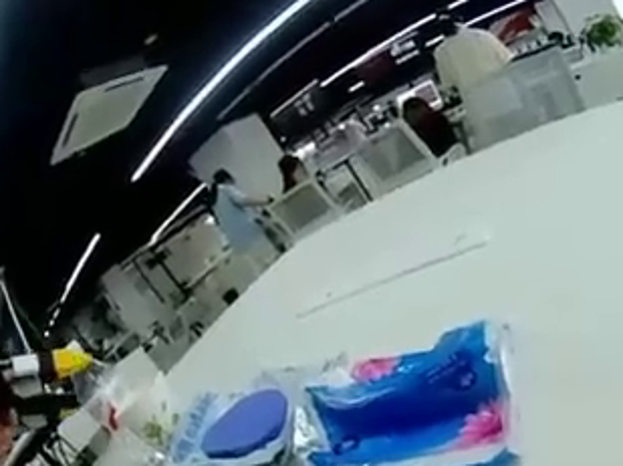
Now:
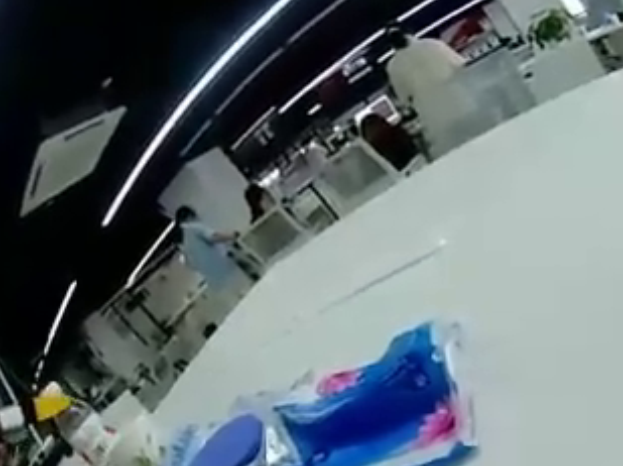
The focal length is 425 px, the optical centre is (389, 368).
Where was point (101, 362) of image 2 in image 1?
[117, 315]
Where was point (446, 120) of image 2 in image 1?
[489, 113]
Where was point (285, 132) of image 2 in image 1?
[325, 105]
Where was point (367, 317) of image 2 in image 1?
[405, 304]
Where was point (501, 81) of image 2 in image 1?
[548, 81]
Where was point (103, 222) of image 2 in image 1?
[133, 177]
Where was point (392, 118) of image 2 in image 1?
[435, 103]
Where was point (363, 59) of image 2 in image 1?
[412, 42]
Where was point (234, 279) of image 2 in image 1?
[259, 247]
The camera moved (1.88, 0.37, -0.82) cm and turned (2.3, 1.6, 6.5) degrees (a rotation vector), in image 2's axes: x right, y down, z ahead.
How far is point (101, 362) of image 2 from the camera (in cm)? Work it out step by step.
Match in image 1: (117, 315)
Lens distortion: too large to triangulate
Depth ≈ 450.1 cm
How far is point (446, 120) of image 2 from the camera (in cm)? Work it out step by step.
Match in image 1: (489, 113)
Lens distortion: too large to triangulate
Depth ≈ 140.2 cm
